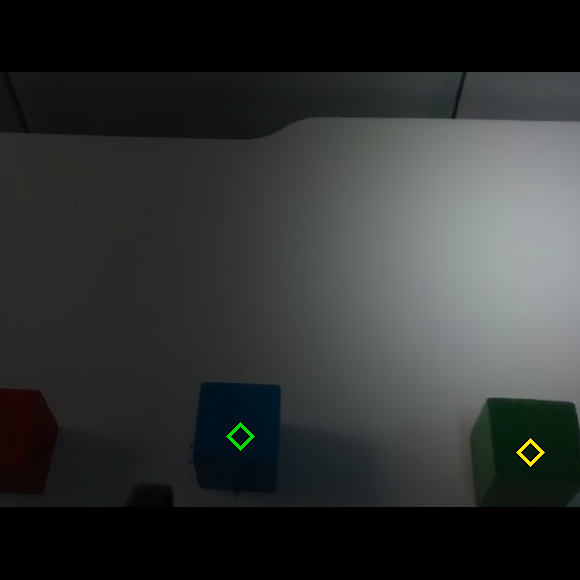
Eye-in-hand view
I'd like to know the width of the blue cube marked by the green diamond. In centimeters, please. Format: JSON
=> {"value_cm": 4.9}
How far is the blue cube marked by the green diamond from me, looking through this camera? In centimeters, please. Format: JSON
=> {"value_cm": 43.4}
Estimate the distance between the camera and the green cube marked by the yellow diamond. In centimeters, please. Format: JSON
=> {"value_cm": 41.5}
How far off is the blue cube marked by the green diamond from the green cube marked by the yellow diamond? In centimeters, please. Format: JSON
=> {"value_cm": 15.9}
